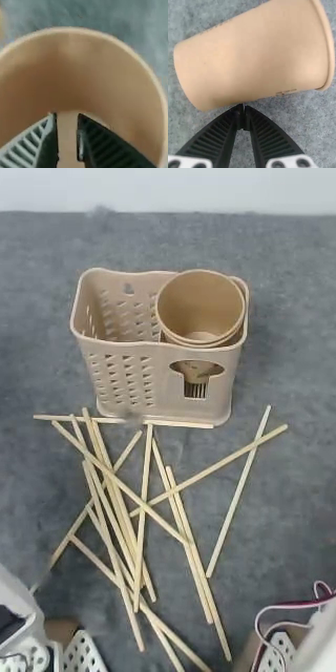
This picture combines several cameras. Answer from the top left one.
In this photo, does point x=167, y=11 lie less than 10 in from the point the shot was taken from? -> Yes.
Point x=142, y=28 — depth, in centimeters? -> About 19.2 cm.
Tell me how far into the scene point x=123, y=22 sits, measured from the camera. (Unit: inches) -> About 7.6 in.
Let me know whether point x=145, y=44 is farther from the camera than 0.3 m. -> No.
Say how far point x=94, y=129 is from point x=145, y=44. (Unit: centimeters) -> About 9.2 cm.
